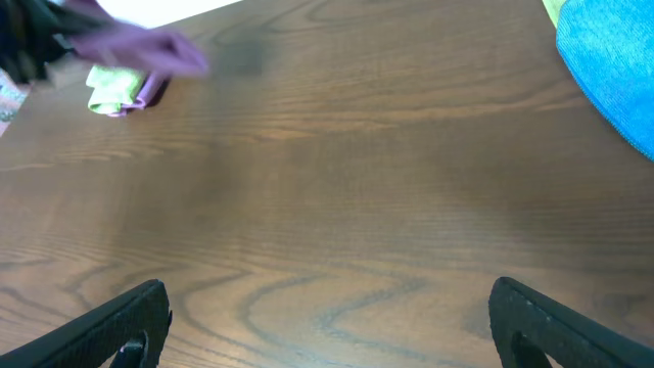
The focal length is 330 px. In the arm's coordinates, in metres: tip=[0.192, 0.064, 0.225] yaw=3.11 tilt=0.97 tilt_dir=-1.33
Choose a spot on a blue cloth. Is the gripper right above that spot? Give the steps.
Blue cloth: at (605, 31)
Going straight down, the gripper lands at: (425, 342)
Offset right in the image ≈ 0.217 m
Offset up in the image ≈ 0.279 m
Image right, in the arm's axes = (cos(yaw), sin(yaw)) = (cos(3.11), sin(3.11)) = (-1.000, 0.032)
Image up, in the arm's axes = (-sin(yaw), cos(yaw)) = (-0.032, -1.000)
Move = offset right × image right + offset up × image up = 0.217 × (-1.000, 0.032) + 0.279 × (-0.032, -1.000) = (-0.226, -0.272) m
Goal = tip + move = (0.192, 0.064) + (-0.226, -0.272) = (-0.034, -0.208) m
Length of the move = √((-0.226)² + (-0.272)²) = 0.354 m
Lined up (within 0.02 m)? 0.354 ≥ 0.02, so no
